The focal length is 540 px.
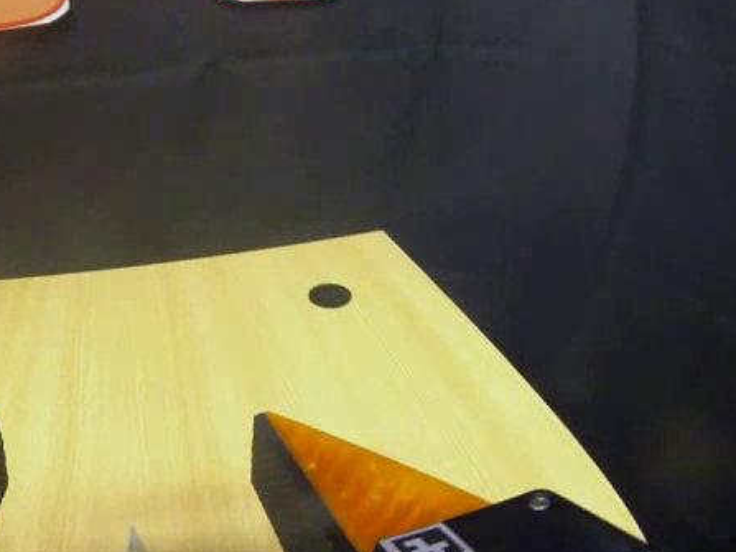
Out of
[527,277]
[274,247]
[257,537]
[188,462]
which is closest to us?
[257,537]

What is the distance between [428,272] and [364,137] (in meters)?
0.304

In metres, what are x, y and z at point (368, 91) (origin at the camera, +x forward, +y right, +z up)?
(0.641, 0.013, 0.254)

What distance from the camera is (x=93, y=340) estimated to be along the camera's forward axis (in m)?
0.535

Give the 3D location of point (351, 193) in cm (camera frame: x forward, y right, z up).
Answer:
(74.1, -2.2, 12.7)

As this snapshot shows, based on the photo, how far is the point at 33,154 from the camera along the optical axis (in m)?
0.505

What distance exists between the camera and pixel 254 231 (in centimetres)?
71.7

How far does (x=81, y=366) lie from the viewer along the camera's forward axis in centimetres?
49.6

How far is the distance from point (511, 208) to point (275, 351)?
1.574ft

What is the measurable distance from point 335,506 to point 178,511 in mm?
330

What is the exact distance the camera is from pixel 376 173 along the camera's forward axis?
73.5 centimetres

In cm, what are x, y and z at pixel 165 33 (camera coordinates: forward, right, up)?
(48.3, -19.8, 29.3)

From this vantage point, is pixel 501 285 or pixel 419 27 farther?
pixel 501 285

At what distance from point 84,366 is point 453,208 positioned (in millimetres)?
582

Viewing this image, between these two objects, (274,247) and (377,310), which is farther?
(274,247)

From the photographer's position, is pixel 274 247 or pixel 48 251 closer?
pixel 48 251

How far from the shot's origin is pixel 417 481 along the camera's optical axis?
127 mm

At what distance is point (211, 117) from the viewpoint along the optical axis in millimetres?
575

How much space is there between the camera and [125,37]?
465mm

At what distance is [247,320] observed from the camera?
605mm

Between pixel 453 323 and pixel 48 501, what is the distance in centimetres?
47.0

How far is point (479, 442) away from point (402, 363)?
0.451 feet

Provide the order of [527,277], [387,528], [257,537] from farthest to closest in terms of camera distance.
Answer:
[527,277] → [257,537] → [387,528]
